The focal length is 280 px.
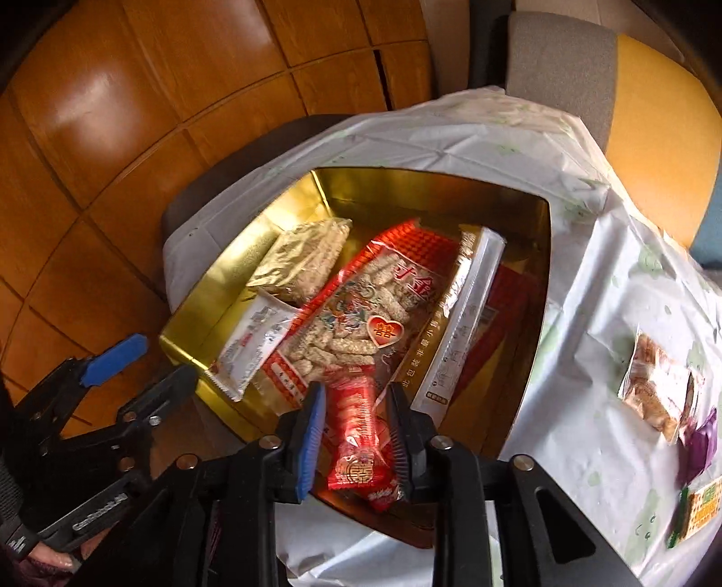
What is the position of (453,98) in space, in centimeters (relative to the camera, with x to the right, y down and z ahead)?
(26.2, -57.8, 53.6)

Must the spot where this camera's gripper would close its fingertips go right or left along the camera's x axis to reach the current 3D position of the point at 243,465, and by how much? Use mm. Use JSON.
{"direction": "left", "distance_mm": 33}

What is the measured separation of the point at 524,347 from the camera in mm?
151

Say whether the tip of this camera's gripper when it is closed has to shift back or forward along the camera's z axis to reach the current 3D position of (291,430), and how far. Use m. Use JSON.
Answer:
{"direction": "back", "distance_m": 0.041}

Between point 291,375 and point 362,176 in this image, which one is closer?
point 291,375

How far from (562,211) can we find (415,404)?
27.6 centimetres

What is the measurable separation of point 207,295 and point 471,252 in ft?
0.81

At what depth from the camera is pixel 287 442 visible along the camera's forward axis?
0.08 meters

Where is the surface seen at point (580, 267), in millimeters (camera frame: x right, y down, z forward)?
(205, -44, 187)

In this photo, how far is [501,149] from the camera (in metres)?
0.33

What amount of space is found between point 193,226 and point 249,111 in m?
0.51

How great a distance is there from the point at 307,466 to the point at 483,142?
478mm

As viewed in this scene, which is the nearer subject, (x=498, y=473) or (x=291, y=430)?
(x=498, y=473)

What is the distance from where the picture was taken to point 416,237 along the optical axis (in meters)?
0.25

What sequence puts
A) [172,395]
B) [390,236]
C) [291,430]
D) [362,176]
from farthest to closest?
1. [362,176]
2. [390,236]
3. [172,395]
4. [291,430]

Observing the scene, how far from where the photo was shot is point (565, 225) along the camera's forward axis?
22.6cm

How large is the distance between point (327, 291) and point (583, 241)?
255 mm

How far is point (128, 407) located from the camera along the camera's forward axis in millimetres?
91

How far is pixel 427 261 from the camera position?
228mm

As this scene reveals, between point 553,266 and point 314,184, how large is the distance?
28.7 cm

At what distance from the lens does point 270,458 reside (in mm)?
73

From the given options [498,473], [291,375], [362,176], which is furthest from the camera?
[362,176]

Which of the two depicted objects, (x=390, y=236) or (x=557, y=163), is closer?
(x=390, y=236)

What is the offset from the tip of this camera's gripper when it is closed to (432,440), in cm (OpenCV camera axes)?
(2.3, 0.3, -5.0)

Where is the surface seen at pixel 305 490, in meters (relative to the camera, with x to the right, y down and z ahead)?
(-0.015, 0.054, 0.072)

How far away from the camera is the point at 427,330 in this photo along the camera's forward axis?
0.18m

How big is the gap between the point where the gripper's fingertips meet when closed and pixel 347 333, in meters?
0.08
